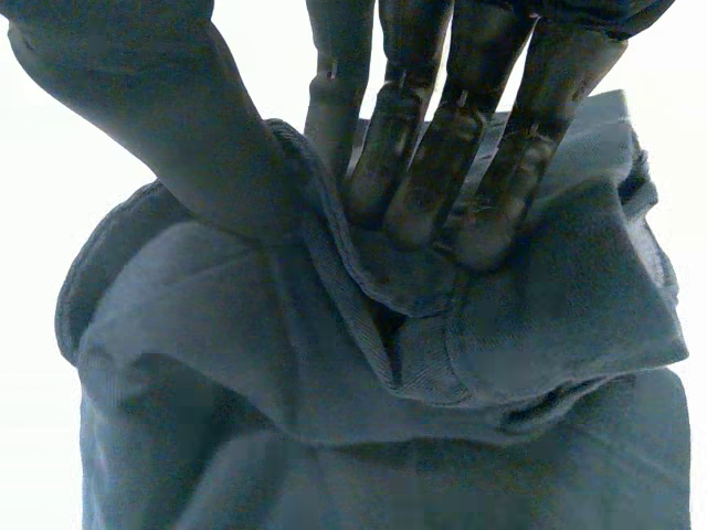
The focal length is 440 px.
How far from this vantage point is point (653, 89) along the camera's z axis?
1.960 ft

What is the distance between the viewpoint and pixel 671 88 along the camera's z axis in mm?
579

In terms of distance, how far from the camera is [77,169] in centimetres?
51.4

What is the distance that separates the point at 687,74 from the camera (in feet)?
1.839

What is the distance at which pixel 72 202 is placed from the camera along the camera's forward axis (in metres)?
0.504

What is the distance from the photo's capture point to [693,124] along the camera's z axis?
0.564 meters

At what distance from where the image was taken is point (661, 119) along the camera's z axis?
0.594 metres

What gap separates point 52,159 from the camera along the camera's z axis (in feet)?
1.674
